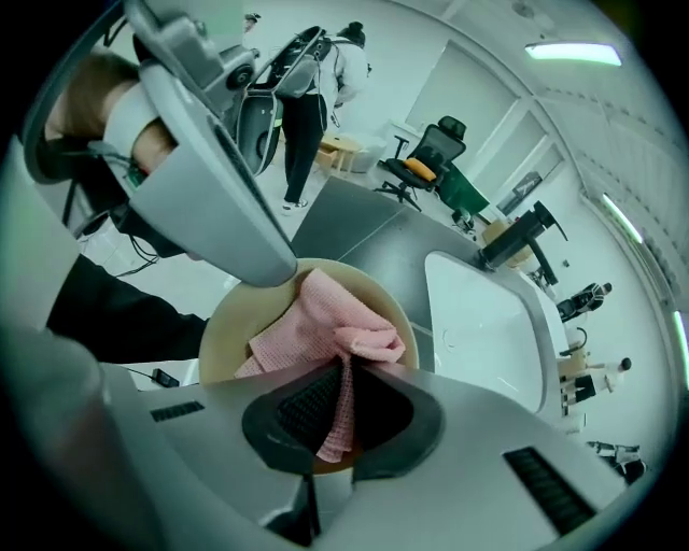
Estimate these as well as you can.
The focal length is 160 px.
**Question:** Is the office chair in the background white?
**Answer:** No, it's black.

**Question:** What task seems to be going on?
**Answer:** The gripper seems to be using a pink cloth to wipe a round, pale yellow dish.

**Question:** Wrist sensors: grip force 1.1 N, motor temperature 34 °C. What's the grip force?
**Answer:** 1.1 N

**Question:** Length of the straight line joining point 369,171 and the cloth seen at 322,318?
**Answer:** roughly 266.1 centimetres

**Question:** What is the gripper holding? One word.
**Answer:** Cloth

